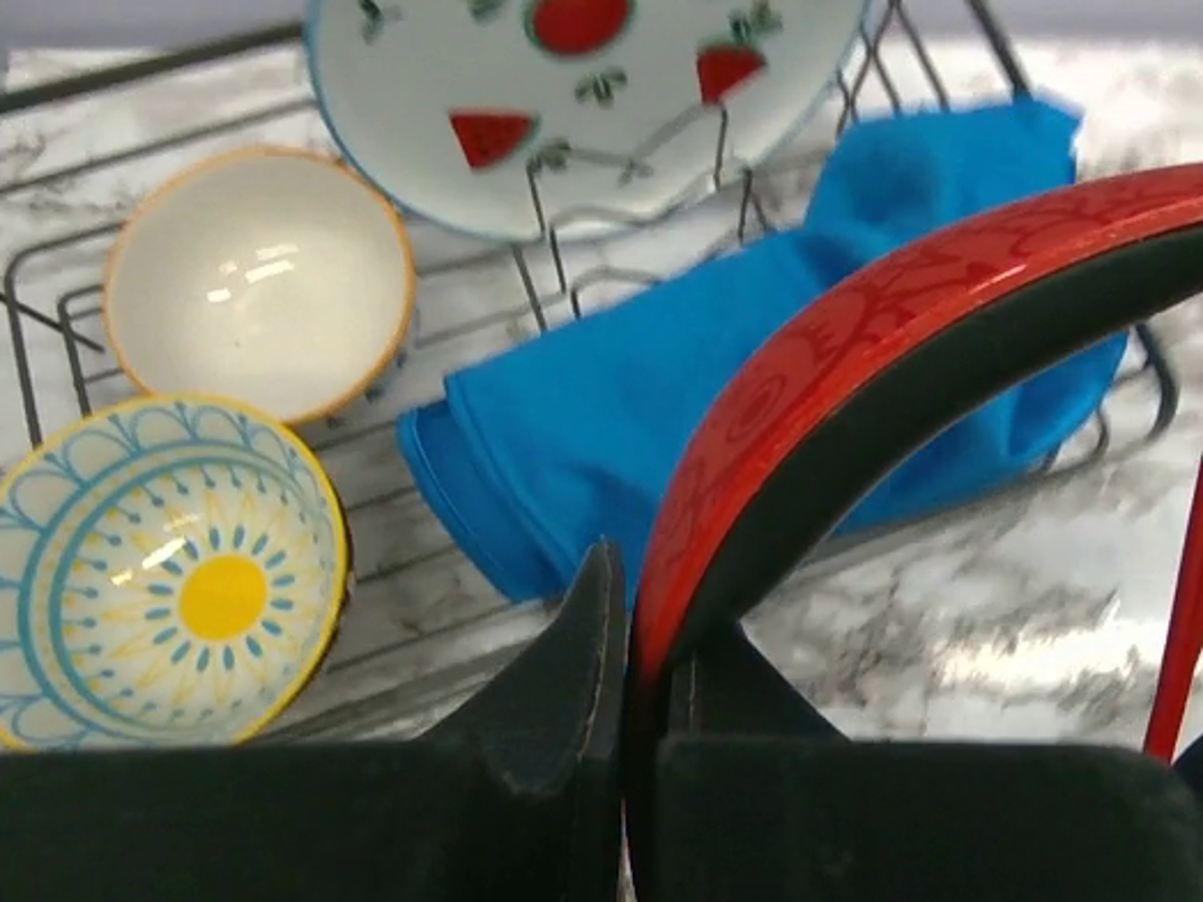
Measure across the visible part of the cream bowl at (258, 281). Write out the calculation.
Actual size ≈ 11.5 cm
Edges: (113, 246), (412, 313)
Size in pixels = sqrt((412 - 113)^2 + (313 - 246)^2) = 306 px
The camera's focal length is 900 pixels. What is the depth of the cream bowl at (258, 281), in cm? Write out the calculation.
Depth = focal length * actual size / size in pixels = 900 * 11.5 / 306 = 33.8 cm
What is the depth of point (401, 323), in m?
0.331
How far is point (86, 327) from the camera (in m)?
0.393
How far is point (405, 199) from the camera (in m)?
0.353
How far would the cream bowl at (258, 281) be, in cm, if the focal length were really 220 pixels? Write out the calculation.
Depth = focal length * actual size / size in pixels = 220 * 11.5 / 306 = 8.3 cm
